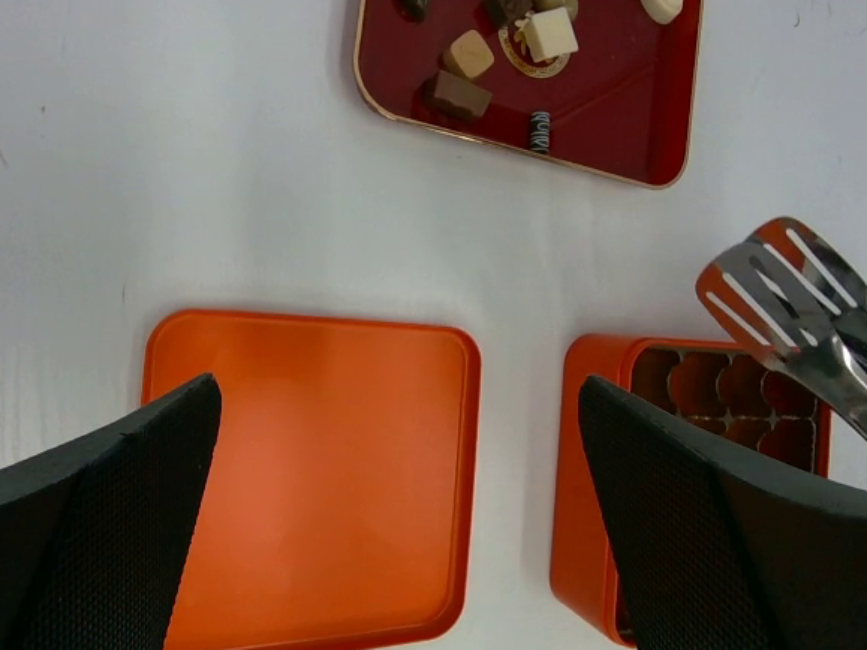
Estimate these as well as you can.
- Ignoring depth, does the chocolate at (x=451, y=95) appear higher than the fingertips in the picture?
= yes
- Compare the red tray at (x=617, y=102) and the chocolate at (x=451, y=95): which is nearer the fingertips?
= chocolate
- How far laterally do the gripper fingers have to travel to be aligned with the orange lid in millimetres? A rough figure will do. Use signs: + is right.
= -41
